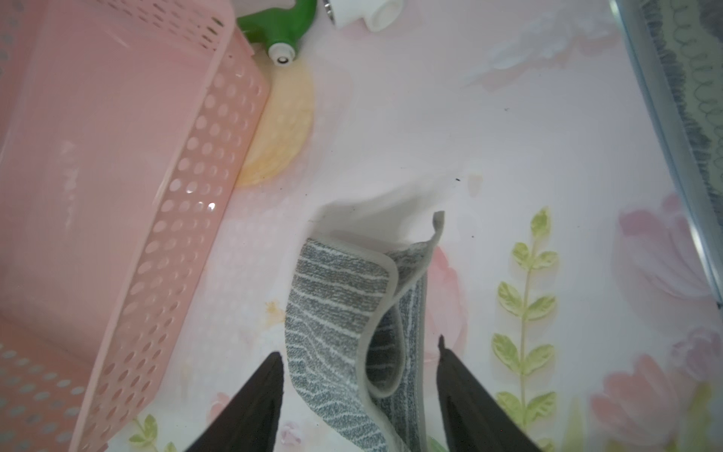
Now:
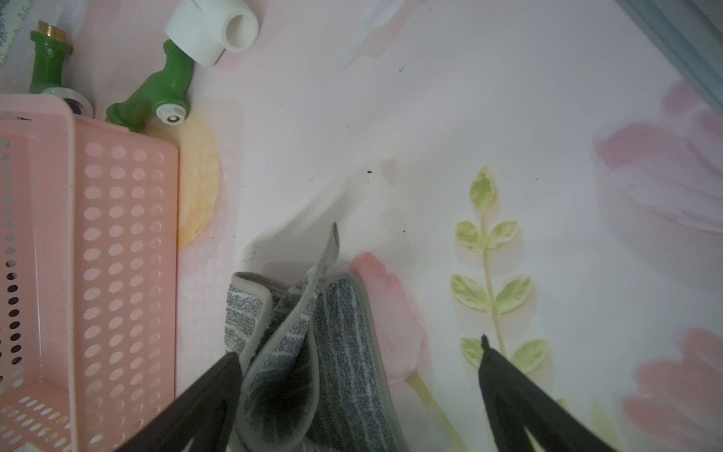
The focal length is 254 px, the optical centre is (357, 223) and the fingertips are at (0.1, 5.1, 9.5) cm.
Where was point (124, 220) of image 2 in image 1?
[216, 140]
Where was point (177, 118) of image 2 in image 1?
[286, 61]
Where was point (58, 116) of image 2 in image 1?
[220, 16]
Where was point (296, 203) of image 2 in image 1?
[381, 184]
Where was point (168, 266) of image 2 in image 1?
[221, 202]
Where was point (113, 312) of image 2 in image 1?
[172, 232]
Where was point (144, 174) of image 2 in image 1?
[244, 102]
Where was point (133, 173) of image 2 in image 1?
[239, 97]
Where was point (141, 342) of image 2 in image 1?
[177, 273]
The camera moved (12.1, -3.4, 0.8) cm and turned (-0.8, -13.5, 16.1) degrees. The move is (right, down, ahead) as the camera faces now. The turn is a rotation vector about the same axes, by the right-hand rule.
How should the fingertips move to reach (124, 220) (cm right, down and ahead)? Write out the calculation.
In image 1: (216, 140)
Lens distortion: small
Corrected for the turn = (216, 140) rotated by (0.8, 13.5, -16.1) degrees = (270, 175)
Parallax in x = 270 - 124 = 146 px
Pixels from centre = 270 - 357 = -87 px
Depth = (focal length * move right - pixels from centre * move ahead) / parallax = (254 * 12.1 - (-87) * 0.8) / 146 = (3073.4 - (-69.6)) / 146 = 3143 / 146 = 21.5 cm
Right of the camera = (x - centre x) * depth / focal length = (124 - 357) * 21.5 / 254 = -19.7 cm
Down from the camera = (y - centre y) * depth / focal length = (220 - 223) * 21.5 / 254 = -0.3 cm
From the fingertips = (right, down, depth) - fingertips = (-19.7, -0.3, 21.5) - (0.1, 5.1, 9.5) = (-19.8, -5.4, 12.0) cm
Would closing now pinch that exact spot? no
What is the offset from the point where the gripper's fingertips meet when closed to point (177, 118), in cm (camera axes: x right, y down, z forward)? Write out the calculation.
In image 1: (286, 61)
Lens distortion: small
Corrected for the turn = (286, 61) rotated by (0.8, 13.5, -16.1) degrees = (306, 82)
Parallax in x = 306 - 177 = 129 px
Pixels from centre = 306 - 357 = -51 px
Depth = (focal length * move right - pixels from centre * move ahead) / parallax = (254 * 12.1 - (-51) * 0.8) / 129 = (3073.4 - (-40.8)) / 129 = 3114.2 / 129 = 24.1 cm
Right of the camera ≈ -17.2 cm
Down from the camera ≈ -9.3 cm
From the fingertips = (right, down, depth) - fingertips = (-17.2, -9.3, 24.1) - (0.1, 5.1, 9.5) = (-17.3, -14.4, 14.6) cm
Would closing now pinch that exact spot? no
